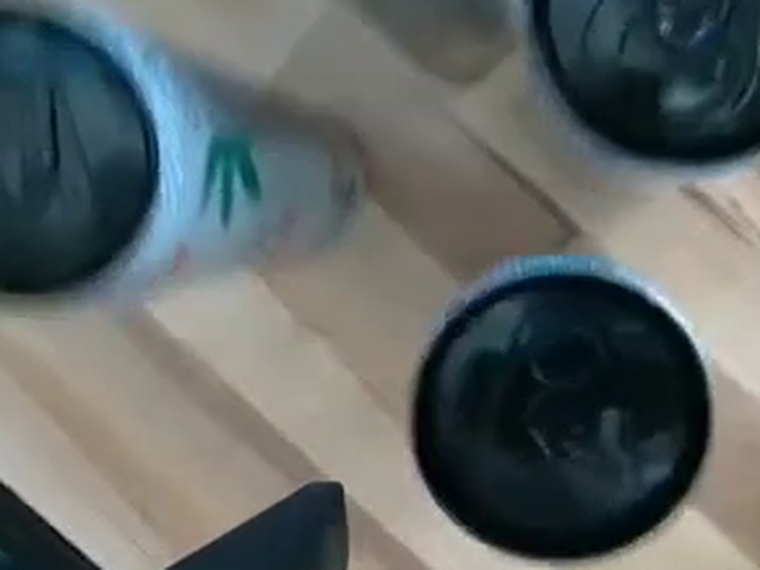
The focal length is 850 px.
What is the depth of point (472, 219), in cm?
29.8
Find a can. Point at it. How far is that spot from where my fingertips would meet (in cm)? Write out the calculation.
Where the fingertips would meet: pixel (583, 512), depth: about 10.9 cm
Can: pixel (84, 175), depth: about 14.8 cm
Ahead = object depth - fingertip depth = 14.8 - 10.9 = 3.9 cm
Right of the fingertips: about -8.4 cm
Down from the fingertips: about -5.3 cm
Straight-line distance = sqrt(ahead^2 + right^2 + down^2) = sqrt(3.9^2 + (-8.4)^2 + (-5.3)^2) = 10.7 cm
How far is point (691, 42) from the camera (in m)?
0.138
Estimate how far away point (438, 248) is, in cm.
30.0
